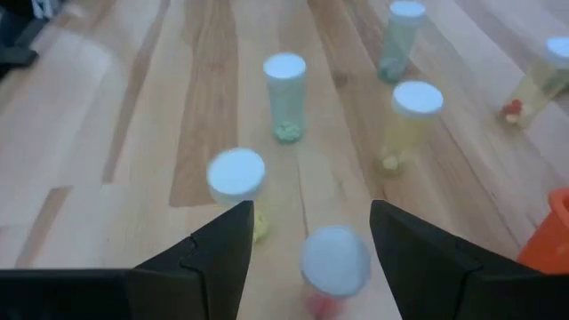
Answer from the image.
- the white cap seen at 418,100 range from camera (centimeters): 15.5
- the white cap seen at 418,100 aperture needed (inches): 1.1
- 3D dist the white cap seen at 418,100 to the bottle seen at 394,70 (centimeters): 11.0
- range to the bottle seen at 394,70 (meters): 0.252
